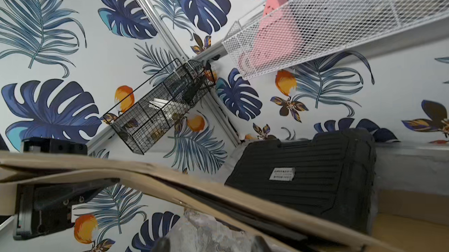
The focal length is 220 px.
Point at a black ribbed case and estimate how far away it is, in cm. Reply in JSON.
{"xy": [300, 175], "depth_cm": 53.1}
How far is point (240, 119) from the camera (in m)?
0.973
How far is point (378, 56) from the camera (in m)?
0.471
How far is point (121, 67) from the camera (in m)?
0.791
